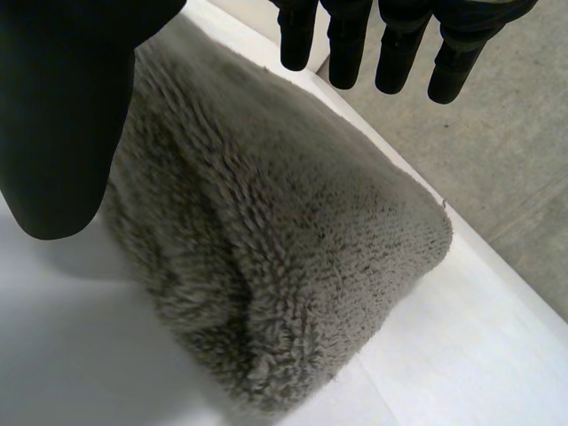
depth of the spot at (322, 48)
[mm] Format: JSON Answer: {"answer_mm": 847}
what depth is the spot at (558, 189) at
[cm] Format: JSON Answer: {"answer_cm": 54.6}
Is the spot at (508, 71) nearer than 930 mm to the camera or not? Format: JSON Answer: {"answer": true}
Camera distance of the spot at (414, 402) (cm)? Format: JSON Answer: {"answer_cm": 15.9}
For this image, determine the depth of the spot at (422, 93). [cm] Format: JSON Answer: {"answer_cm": 71.1}
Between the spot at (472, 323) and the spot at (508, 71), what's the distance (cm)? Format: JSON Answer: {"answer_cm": 54.1}
